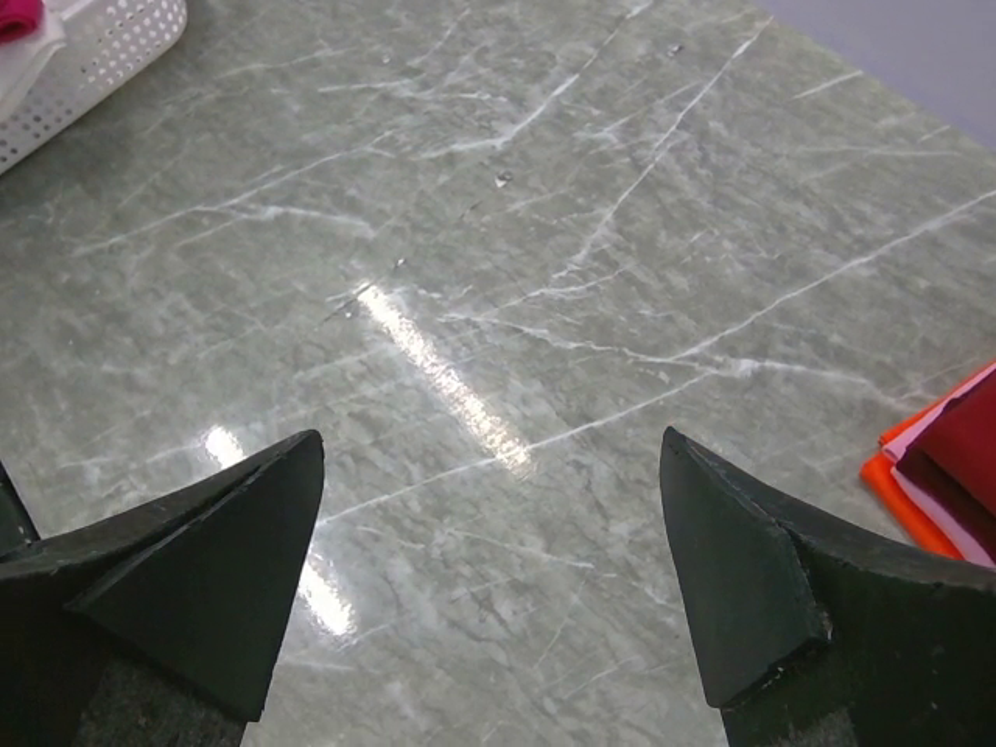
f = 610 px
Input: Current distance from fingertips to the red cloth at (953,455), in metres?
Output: The red cloth at (953,455) is located 0.273 m from the end effector's fingertips.
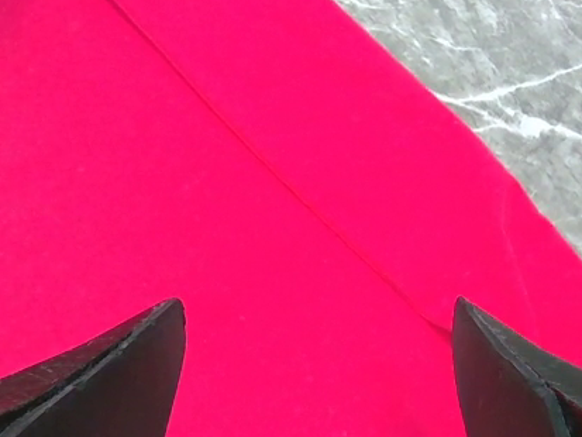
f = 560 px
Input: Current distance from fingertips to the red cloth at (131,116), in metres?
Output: The red cloth at (131,116) is located 0.218 m from the end effector's fingertips.
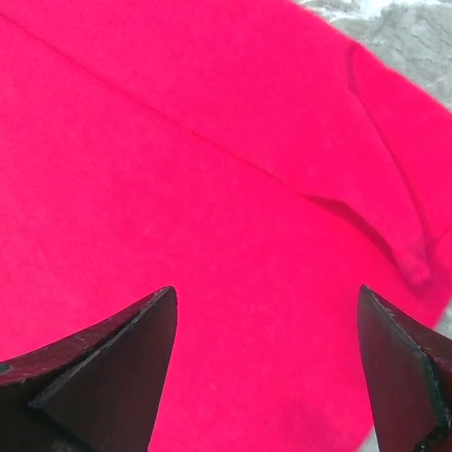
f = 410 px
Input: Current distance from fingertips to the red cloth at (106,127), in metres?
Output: The red cloth at (106,127) is located 0.183 m from the end effector's fingertips.
